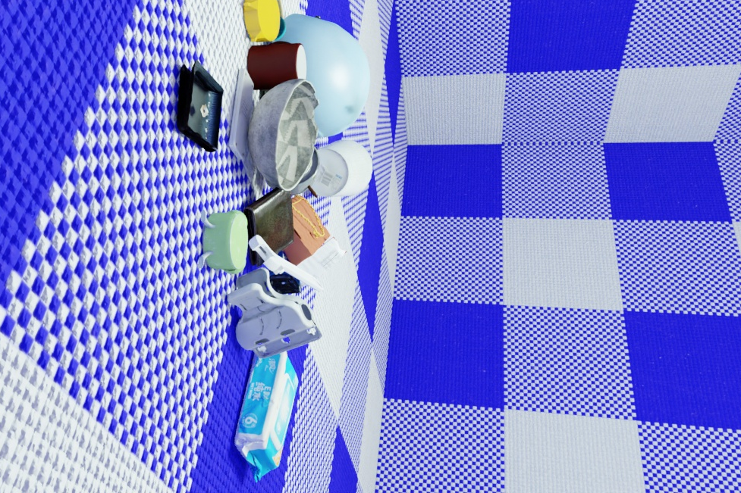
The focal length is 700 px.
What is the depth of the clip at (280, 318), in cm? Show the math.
Edges: (252, 270), (285, 351)
Physical span parallel to the image plane ≈ 13.7 cm
Apparent span = √((285 − 252)² + (351 − 270)²) = 87 px
Depth = focal length × physical span ÷ apparent span = 700 × 13.7 ÷ 87 = 110.2 cm
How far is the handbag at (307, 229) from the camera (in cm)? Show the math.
Edges: (298, 195), (298, 264)
Physical span parallel to the image plane ≈ 13.4 cm
Apparent span = 264 − 195 = 69 px
Depth = focal length × physical span ÷ apparent span = 700 × 13.4 ÷ 69 = 135.9 cm
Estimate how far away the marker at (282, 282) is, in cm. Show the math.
Edges: (281, 253), (279, 292)
Physical span parallel to the image plane ≈ 7.6 cm
Apparent span = √((281 − 279)² + (292 − 253)²) = 39 px
Depth = focal length × physical span ÷ apparent span = 700 × 7.6 ÷ 39 = 136.4 cm
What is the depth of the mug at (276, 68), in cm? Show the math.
Edges: (246, 65), (306, 65)
Physical span parallel to the image plane ≈ 9.9 cm
Apparent span = 306 − 246 = 60 px
Depth = focal length × physical span ÷ apparent span = 700 × 9.9 ÷ 60 = 115.5 cm
